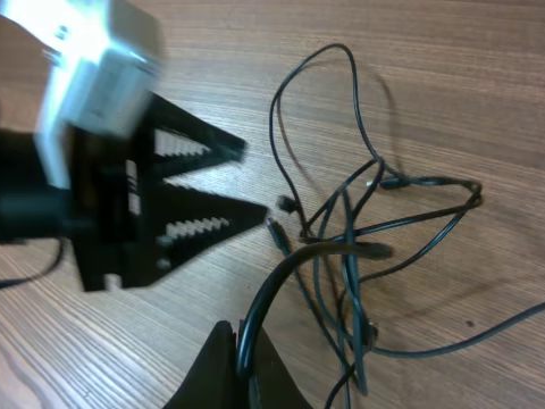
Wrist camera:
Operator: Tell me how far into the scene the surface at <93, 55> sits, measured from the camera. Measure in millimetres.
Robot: 118 mm
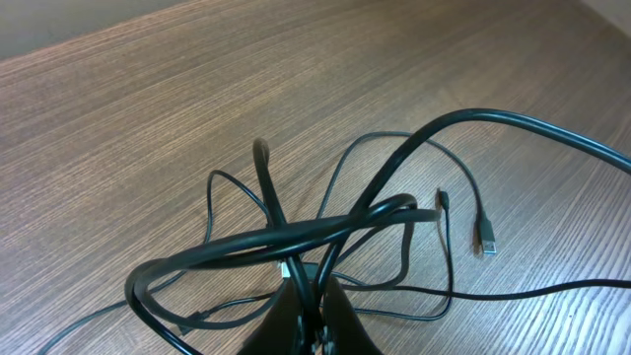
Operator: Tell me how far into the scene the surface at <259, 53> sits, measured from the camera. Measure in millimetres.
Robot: 387 mm
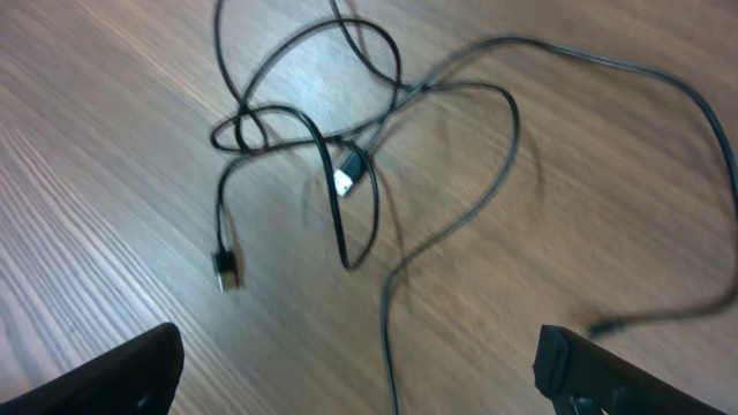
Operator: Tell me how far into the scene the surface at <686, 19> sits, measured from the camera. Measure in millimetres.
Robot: 226 mm
